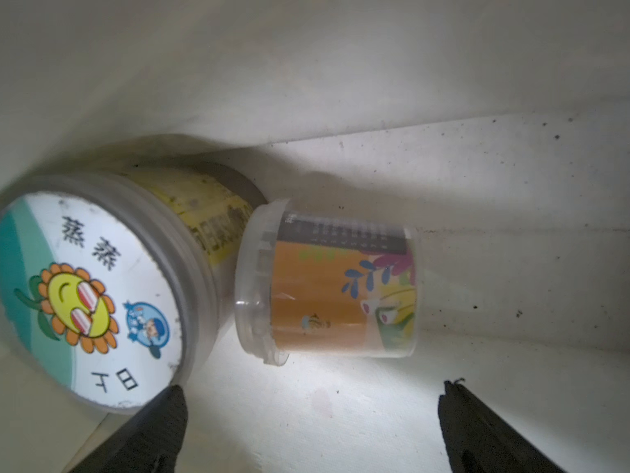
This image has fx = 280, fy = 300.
Input: fingertip offset to the sunflower-lidded jar @ (116, 249) in gripper frame (inches)? Leave out the unit. Count right and down and forward as positive.
Output: (-2.5, -1.8, 0.7)
